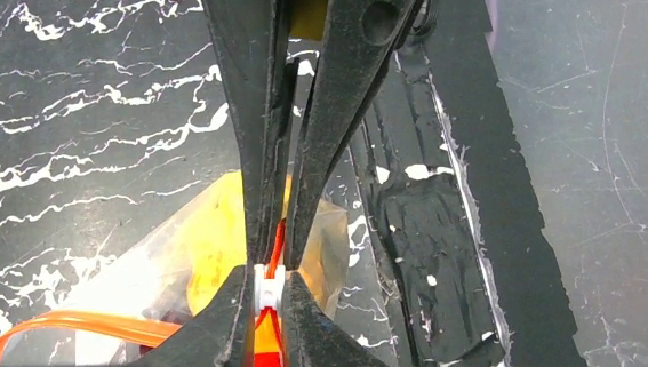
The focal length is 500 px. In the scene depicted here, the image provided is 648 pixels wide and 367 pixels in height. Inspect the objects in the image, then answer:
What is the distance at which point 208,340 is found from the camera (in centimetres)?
8.9

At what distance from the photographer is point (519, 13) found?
0.462 meters

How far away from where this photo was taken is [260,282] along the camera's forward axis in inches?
5.49

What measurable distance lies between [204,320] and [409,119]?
1.172ft

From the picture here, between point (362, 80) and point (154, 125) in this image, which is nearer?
point (362, 80)

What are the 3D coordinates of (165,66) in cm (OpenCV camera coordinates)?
(-14.8, -10.8, 45.7)

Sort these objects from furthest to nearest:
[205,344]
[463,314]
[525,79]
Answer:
1. [525,79]
2. [463,314]
3. [205,344]

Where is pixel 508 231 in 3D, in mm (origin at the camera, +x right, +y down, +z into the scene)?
(142, 38, 396)

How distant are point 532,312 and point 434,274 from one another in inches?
2.92

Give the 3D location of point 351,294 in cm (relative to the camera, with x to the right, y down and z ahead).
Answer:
(2.1, 8.7, 38.5)

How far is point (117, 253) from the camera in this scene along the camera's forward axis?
39.9 centimetres

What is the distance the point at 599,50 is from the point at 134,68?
0.410m

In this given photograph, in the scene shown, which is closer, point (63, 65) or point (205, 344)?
point (205, 344)

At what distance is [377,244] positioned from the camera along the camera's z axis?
1.314ft

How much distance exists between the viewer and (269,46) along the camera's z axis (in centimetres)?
11.3

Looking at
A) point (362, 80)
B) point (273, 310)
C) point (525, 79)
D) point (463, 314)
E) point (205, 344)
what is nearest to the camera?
point (205, 344)

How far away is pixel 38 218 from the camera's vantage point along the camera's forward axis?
411 mm

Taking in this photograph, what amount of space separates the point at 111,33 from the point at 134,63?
0.044 metres

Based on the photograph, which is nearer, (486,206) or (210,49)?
(486,206)

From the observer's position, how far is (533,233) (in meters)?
0.396

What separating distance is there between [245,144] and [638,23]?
45.3 centimetres

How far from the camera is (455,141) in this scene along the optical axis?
1.384 feet

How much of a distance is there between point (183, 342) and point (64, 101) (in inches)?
17.11
